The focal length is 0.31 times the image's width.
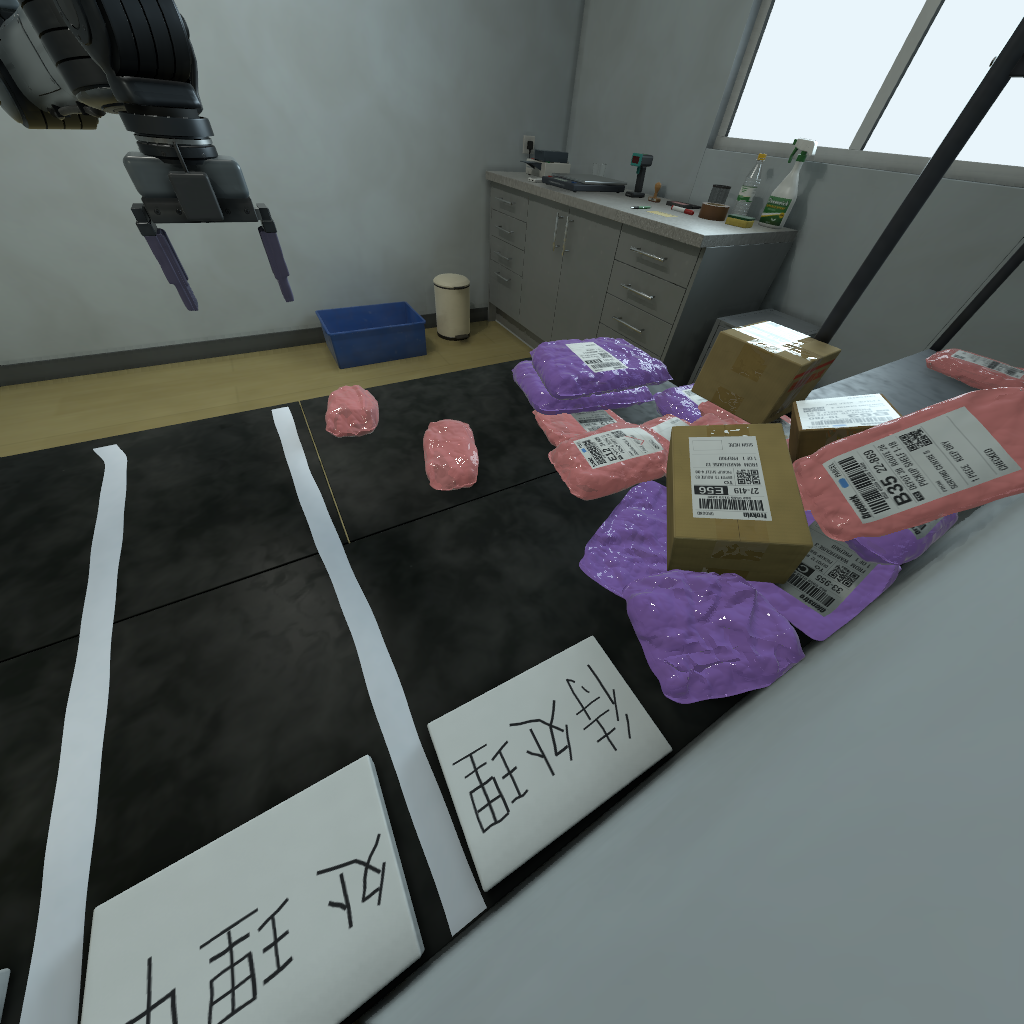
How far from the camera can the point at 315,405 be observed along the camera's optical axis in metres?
0.727

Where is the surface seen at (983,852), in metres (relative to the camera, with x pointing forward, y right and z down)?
(0.050, 0.063, 0.046)

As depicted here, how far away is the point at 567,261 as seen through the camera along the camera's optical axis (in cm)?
205.0

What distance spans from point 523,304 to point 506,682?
2685 mm

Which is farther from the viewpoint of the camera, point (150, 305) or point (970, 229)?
point (150, 305)

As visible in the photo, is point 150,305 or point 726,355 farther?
point 150,305

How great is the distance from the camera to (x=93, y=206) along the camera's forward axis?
5.619 ft

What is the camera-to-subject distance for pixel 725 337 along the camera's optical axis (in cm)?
61.6

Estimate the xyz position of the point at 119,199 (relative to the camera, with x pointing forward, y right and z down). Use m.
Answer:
(1.736, -1.845, -1.469)

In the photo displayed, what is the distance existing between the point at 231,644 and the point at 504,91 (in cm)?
316.1

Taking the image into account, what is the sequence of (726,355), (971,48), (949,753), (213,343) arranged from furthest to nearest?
(213,343)
(971,48)
(726,355)
(949,753)

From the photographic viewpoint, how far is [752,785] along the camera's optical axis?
0.137 metres

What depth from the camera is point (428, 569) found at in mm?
487

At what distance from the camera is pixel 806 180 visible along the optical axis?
1.531 metres

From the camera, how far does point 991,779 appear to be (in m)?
0.060

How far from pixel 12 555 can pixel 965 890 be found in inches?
31.13

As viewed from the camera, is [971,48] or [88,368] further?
[88,368]

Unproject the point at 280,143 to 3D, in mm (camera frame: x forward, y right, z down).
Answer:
(1869, -1172, -1865)

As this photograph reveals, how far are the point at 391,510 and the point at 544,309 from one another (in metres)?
2.250

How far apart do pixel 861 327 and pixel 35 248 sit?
368.5 centimetres

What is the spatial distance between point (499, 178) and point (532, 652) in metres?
2.871

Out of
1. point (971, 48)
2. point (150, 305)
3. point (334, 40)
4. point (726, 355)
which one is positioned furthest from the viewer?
point (150, 305)

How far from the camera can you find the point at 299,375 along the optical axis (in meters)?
2.228
